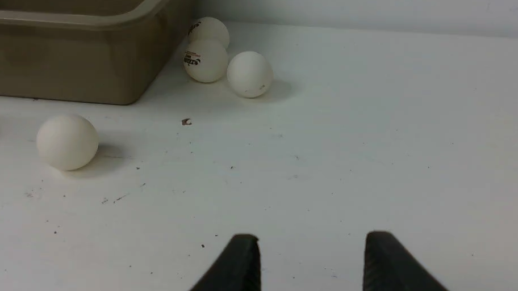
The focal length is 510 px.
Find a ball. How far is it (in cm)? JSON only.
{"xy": [67, 139], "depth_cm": 34.9}
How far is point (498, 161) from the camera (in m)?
0.38
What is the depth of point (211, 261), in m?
0.30
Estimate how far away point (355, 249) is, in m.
0.31
